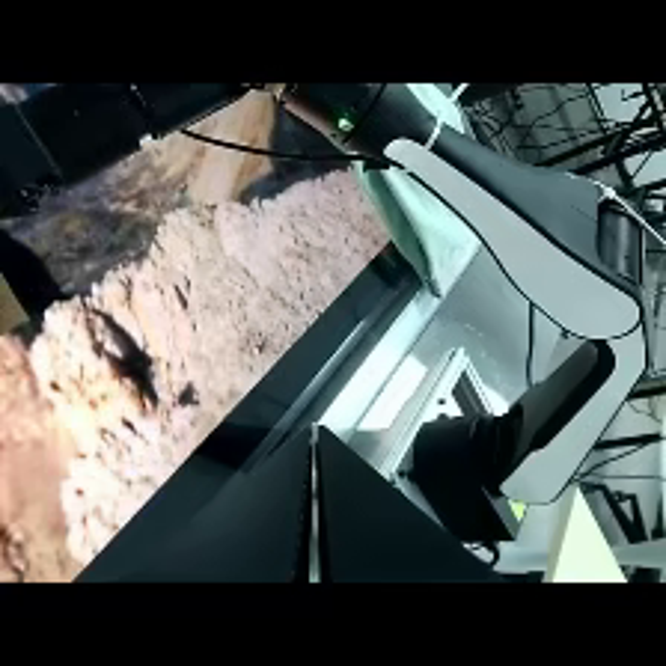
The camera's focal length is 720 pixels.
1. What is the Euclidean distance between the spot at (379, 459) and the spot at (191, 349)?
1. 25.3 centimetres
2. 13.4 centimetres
1
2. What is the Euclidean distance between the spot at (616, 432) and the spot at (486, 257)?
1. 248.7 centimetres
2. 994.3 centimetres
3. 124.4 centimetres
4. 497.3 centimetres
1
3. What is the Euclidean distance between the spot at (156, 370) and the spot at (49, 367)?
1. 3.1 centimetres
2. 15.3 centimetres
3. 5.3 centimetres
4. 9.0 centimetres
4
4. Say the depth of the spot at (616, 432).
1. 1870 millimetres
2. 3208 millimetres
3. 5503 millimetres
2
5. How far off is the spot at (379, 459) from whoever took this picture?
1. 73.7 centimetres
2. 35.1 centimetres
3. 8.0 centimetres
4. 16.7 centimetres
1
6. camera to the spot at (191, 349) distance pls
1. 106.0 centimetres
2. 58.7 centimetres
2
